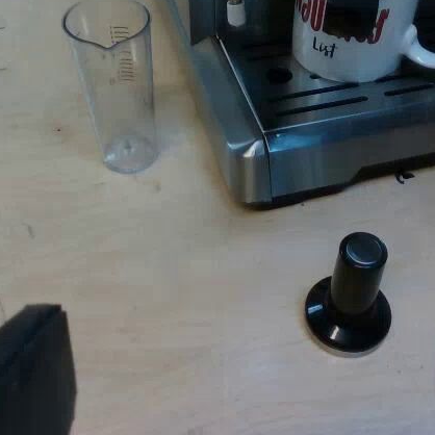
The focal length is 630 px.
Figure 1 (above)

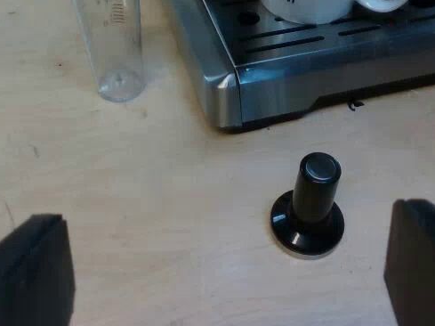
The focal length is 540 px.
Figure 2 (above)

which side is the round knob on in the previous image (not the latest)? right
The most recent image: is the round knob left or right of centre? right
